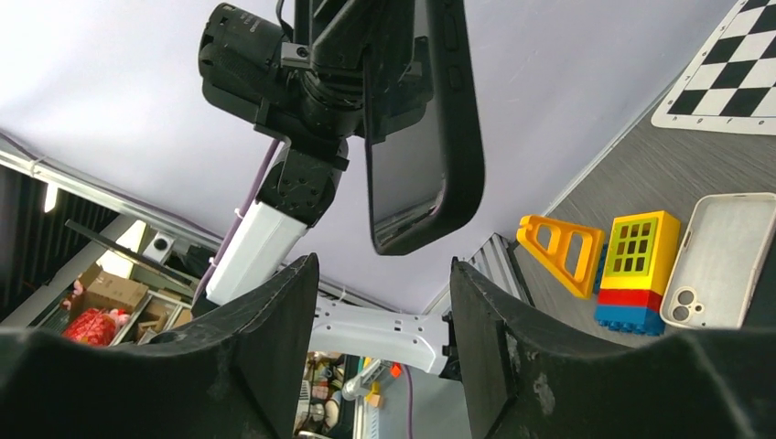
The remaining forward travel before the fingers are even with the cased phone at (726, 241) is 15.8cm.
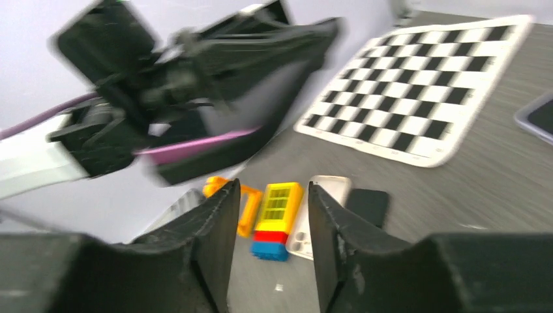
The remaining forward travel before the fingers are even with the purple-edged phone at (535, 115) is 20.4cm.
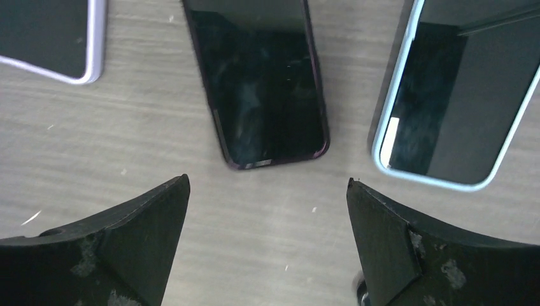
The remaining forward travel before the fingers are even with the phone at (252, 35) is 8.5cm.
